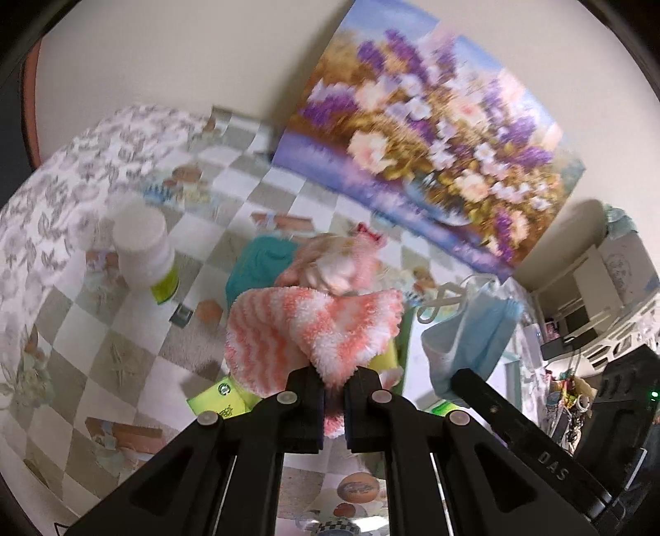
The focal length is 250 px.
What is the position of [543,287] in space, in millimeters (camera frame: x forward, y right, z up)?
(603, 700, -13)

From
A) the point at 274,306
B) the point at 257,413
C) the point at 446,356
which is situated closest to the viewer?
the point at 257,413

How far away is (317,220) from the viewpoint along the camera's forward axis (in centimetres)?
38.5

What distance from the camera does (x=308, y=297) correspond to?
11.5cm

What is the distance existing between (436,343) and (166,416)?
0.24 metres

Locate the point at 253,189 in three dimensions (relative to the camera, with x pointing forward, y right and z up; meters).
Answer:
(0.370, -0.120, 0.150)

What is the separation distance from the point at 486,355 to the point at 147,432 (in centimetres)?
29.7

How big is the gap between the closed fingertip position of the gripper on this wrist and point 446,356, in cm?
7.9

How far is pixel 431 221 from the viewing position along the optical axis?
0.46 meters

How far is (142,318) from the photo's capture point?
0.705 ft

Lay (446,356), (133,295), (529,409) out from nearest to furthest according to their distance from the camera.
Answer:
(446,356) < (133,295) < (529,409)

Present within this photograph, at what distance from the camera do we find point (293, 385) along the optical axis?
0.274 ft

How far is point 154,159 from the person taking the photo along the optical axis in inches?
12.64

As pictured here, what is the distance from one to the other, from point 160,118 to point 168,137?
0.348 feet

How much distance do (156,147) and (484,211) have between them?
64.7 centimetres

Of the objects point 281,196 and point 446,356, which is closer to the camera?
point 446,356

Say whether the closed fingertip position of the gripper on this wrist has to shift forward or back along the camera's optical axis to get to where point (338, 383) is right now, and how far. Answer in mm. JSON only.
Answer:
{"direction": "back", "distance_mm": 43}

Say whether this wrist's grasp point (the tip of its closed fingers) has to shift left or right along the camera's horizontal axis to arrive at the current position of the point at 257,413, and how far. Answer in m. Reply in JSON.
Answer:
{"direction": "left", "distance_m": 0.021}

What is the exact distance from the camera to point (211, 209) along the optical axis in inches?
12.58

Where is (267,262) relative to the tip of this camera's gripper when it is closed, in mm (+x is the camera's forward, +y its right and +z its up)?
(78, -51, 52)

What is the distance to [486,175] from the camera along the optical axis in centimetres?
38.2

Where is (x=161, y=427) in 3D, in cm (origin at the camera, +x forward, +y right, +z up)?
(17.1, -15.8, -13.7)

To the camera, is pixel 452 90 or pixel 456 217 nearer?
pixel 452 90

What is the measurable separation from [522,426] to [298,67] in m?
0.57

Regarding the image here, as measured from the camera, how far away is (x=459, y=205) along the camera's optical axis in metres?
0.43

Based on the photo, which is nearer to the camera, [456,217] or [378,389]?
[378,389]

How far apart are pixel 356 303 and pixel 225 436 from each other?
0.266ft
